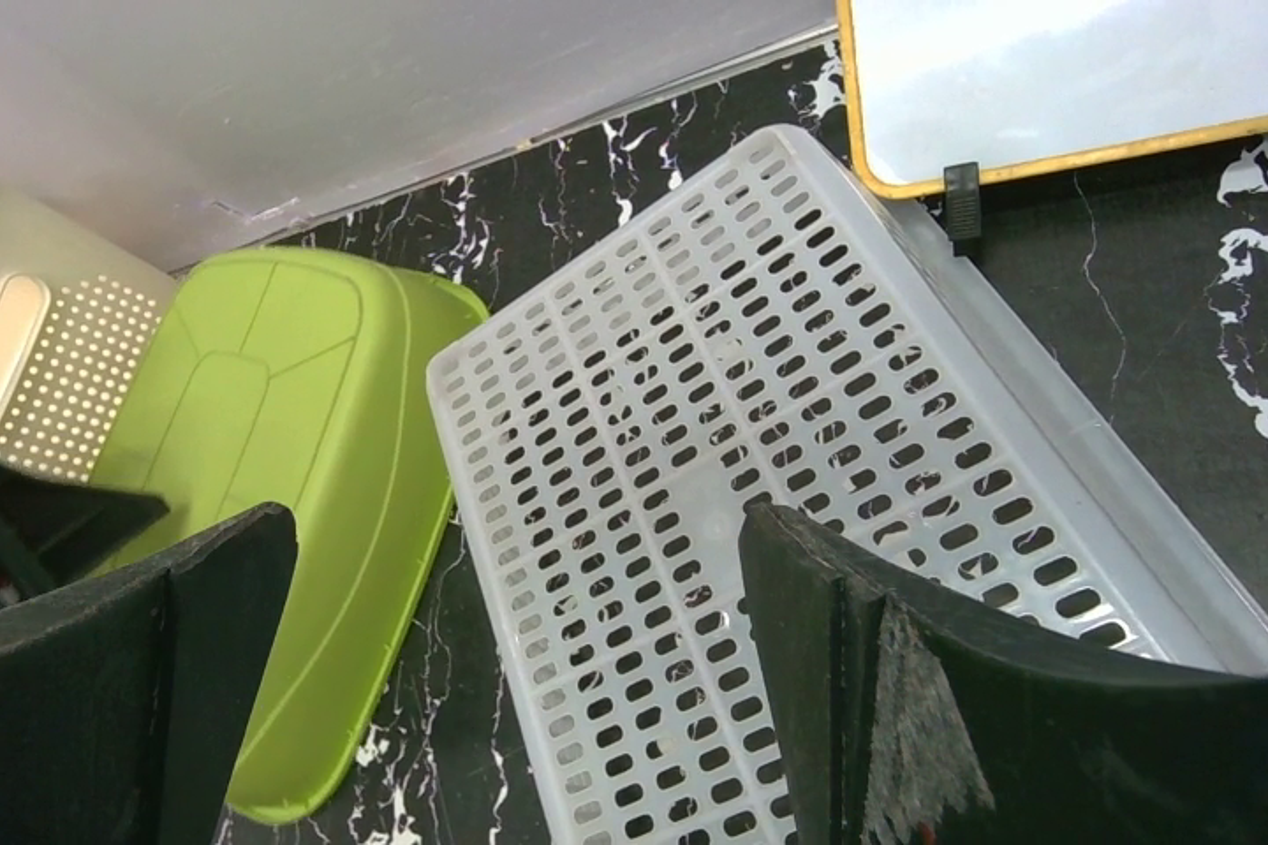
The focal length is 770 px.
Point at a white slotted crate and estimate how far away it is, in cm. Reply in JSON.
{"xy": [766, 351], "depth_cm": 26.8}
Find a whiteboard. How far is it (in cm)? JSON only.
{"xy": [1025, 87], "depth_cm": 30.5}
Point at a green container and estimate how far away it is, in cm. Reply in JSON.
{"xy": [273, 409], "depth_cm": 43.9}
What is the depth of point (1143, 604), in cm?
19.2
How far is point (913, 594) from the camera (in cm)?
9.6
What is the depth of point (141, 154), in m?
0.601
